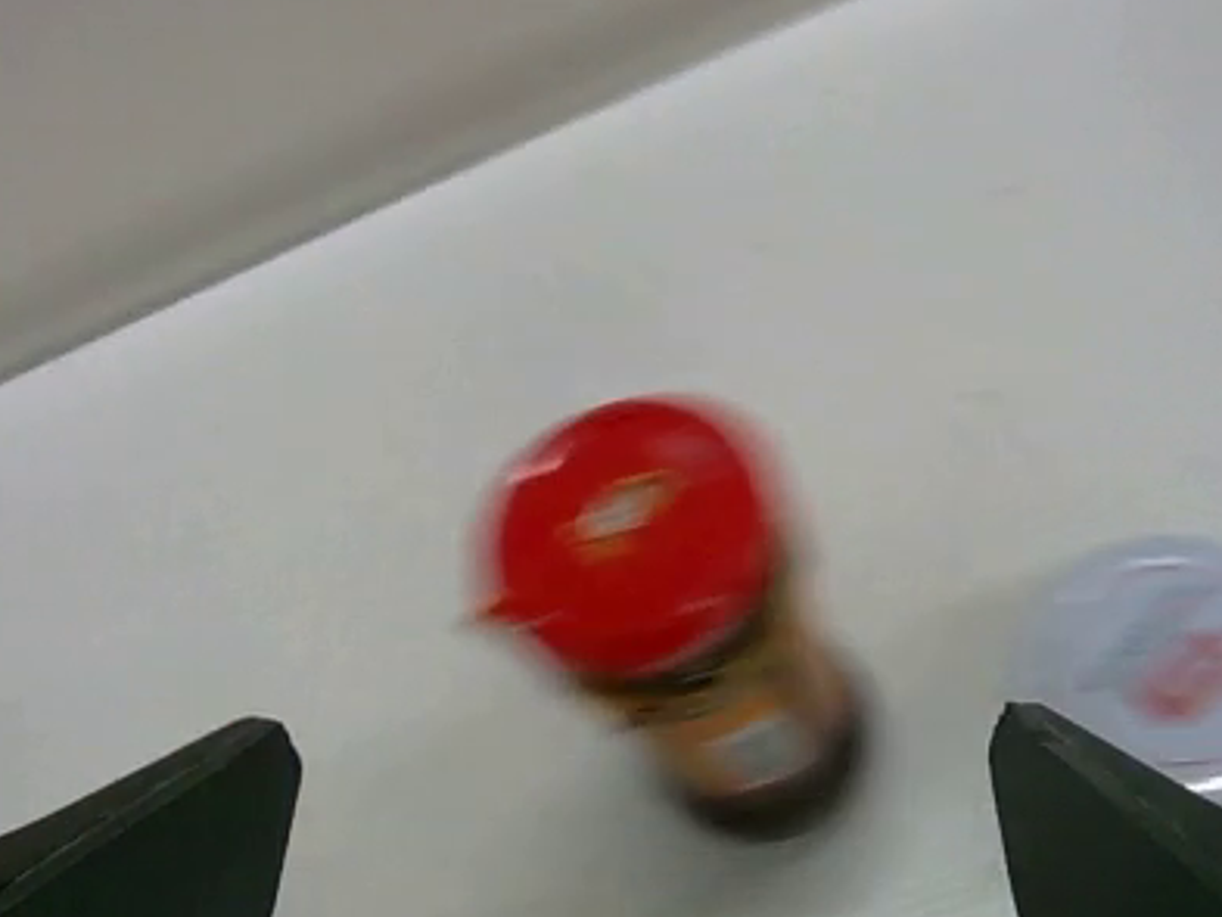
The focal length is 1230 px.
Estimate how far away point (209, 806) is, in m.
0.124
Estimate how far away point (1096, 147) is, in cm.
44.1
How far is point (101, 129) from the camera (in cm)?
51.6
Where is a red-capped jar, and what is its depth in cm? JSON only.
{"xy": [635, 557], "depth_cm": 24.9}
